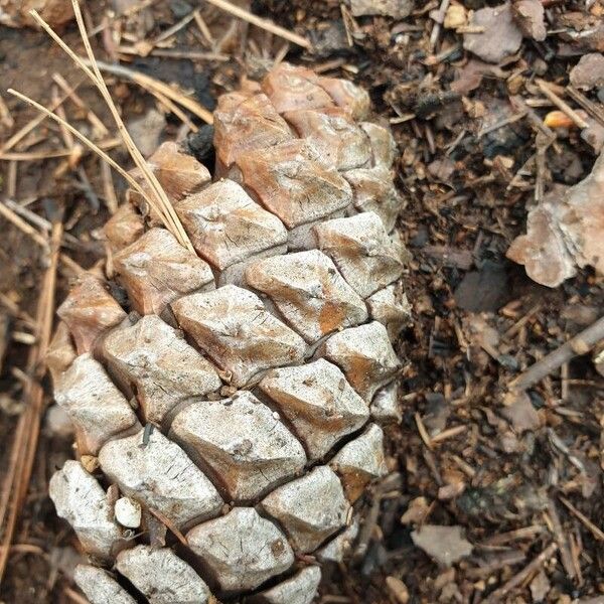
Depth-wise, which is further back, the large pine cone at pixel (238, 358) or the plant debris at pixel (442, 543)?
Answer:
That would be the plant debris.
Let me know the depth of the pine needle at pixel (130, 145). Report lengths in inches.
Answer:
About 8.9in.
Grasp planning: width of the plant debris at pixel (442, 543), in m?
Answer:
Around 0.009m across.
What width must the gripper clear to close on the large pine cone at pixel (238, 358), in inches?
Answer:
About 2.6in, judging by the image.
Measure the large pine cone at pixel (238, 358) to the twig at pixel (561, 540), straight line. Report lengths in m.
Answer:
Roughly 0.096m in a straight line.
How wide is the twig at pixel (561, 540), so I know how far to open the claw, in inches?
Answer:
That'd be about 0.1in.
